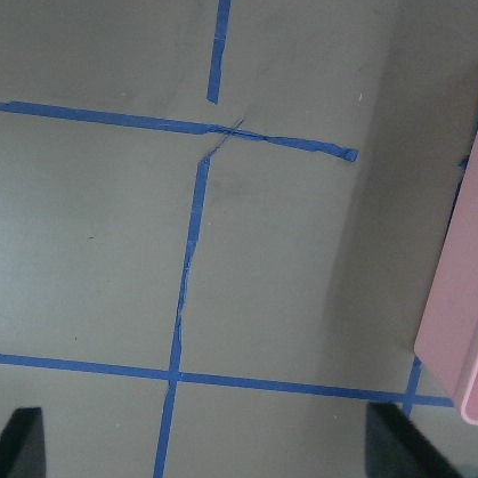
What's the sideways correction so the jaws line up with the pink bin at x=470, y=343 (inches)?

The left/right gap between the gripper fingers and the pink bin at x=470, y=343 measures 9.0 inches right.

Guess how far the pink bin at x=470, y=343 is from the lens. (in inches)

The pink bin at x=470, y=343 has a depth from the camera of 16.3 inches.

